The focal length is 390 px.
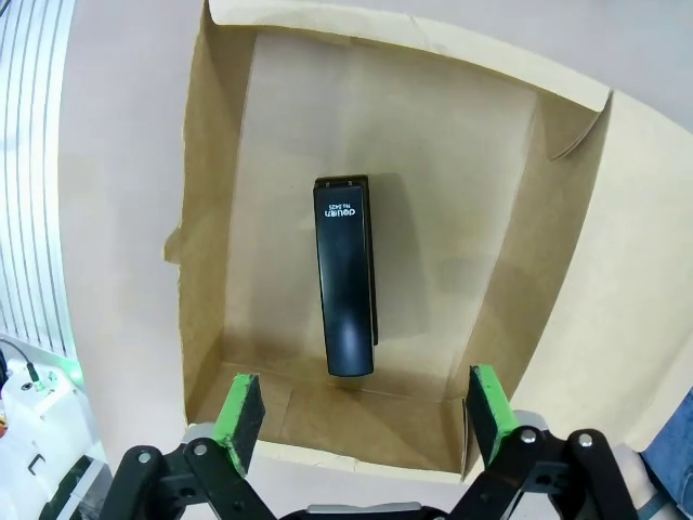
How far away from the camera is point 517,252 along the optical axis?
0.730ft

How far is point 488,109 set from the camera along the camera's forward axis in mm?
216

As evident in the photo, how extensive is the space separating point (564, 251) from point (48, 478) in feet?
2.103

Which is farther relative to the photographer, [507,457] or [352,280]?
[352,280]

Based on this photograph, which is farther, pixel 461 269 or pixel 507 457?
pixel 461 269

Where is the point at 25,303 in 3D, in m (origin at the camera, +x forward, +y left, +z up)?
(0.456, 0.494, -0.054)

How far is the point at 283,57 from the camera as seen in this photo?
214mm

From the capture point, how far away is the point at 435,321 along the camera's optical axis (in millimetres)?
270

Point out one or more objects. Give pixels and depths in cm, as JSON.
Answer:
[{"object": "box", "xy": [217, 217], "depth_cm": 22.3}, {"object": "stapler", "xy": [347, 275], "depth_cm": 21.7}]

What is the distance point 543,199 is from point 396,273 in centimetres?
10.6

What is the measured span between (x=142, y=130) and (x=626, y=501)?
0.305 metres

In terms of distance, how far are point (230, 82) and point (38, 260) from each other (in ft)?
1.477

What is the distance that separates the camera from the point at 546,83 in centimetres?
13.5

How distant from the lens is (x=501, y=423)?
98 millimetres

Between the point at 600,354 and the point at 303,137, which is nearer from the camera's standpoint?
the point at 600,354

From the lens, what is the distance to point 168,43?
0.211 m

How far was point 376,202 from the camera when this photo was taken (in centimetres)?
24.2

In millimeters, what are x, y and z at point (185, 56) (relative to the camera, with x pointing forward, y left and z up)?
(214, 105, 138)
